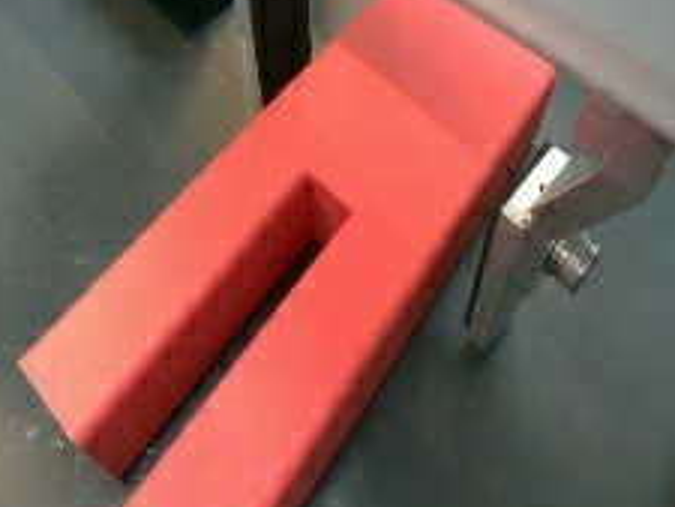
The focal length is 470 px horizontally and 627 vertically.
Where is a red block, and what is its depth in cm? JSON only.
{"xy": [388, 154], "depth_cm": 13.3}
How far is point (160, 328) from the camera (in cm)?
11.1
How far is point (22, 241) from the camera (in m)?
0.150
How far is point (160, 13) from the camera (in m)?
0.195
